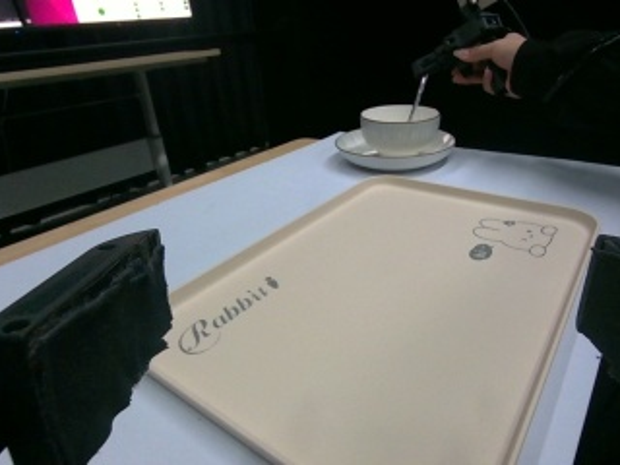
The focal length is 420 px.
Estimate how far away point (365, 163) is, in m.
0.585
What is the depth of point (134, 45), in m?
1.707
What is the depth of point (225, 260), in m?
0.406
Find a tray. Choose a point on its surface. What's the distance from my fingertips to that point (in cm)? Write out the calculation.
Where the fingertips would meet: at (369, 260), depth ≈ 11.4 cm
Tray: at (363, 340), depth ≈ 29.3 cm
Forward = object depth - fingertip depth = 29.3 - 11.4 = 17.9 cm
Right of the fingertips ≈ 1.1 cm
Down from the fingertips ≈ 6.7 cm
Total distance = sqrt(forward^2 + right^2 + down^2) = sqrt(17.9^2 + 1.1^2 + 6.7^2) = 19.1 cm
